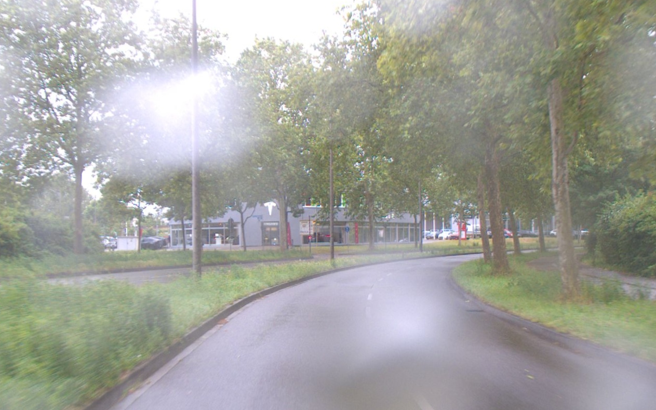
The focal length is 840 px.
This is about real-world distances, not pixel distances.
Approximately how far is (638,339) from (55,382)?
28.5ft

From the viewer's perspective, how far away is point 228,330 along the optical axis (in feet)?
48.1

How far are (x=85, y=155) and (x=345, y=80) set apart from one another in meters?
13.6

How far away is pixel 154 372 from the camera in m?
9.71

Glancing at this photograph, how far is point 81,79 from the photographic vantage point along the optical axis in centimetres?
3843

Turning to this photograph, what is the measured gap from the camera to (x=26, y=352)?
7.50 meters

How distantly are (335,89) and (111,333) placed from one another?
1021 inches

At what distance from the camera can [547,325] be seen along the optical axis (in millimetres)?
15905

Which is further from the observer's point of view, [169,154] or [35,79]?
[169,154]

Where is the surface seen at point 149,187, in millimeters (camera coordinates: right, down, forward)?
(-11062, -1047, 51694)

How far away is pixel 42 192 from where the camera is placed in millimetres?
43207

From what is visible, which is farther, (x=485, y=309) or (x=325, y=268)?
(x=325, y=268)

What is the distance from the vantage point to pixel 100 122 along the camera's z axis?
44.4m

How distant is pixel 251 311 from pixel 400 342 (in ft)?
20.7

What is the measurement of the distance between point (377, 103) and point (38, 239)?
28.5 meters

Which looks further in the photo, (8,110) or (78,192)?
(78,192)

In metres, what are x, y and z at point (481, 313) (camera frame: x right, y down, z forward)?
(3.82, 2.58, 21.02)

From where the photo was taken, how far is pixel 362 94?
34004 millimetres

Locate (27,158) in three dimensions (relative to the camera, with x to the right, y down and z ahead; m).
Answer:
(-13.45, -2.01, 37.14)

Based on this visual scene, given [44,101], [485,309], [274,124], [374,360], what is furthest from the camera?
[274,124]

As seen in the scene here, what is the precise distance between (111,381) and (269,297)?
16222mm

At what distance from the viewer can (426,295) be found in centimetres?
2729

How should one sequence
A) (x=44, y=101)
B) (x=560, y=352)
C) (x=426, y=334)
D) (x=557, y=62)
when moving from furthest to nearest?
(x=44, y=101)
(x=557, y=62)
(x=426, y=334)
(x=560, y=352)
